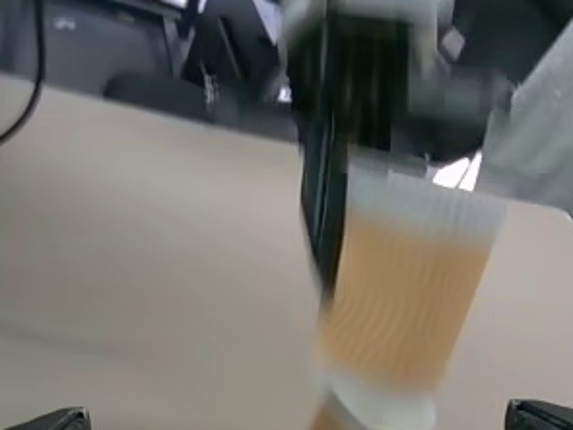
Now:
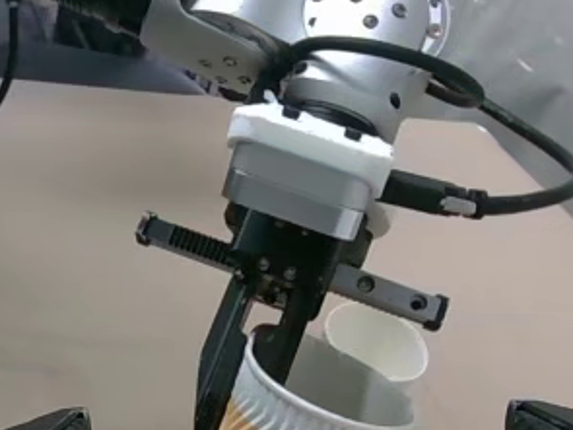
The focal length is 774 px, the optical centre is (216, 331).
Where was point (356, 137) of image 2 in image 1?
moved
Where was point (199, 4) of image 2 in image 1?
moved
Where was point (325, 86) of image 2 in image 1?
moved
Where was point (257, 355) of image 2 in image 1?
moved
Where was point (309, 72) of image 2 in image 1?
moved
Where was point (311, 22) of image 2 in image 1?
moved
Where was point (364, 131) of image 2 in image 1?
moved
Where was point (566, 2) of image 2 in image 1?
out of view
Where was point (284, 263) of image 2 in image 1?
moved
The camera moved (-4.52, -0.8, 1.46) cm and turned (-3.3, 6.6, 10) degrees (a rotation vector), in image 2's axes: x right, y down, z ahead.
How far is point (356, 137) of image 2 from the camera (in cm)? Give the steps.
In image 1: it moved, so can't triangulate
Depth by eye ≈ 25.8 cm
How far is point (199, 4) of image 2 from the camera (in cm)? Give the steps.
In image 1: it moved, so can't triangulate
Depth by eye ≈ 28.2 cm
